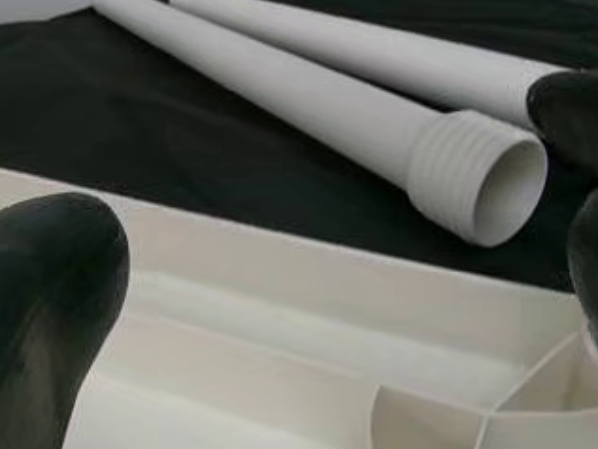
Query: Say whether pixel column 125, row 14 is located less than 30 cm from the camera that shot this. (yes/no)
Result: No
Query: Give me the depth of pixel column 242, row 293. Roughly is fine.
Result: The depth is 31 cm.
Query: Not the pixel distance, the real one: how far is pixel column 242, row 293 from pixel column 408, row 149? Roughly is fine.
Result: It comes to 10 cm.
Query: Is it the case that pixel column 72, row 195 is closer to the camera than pixel column 27, row 183? (yes/no)
Result: Yes
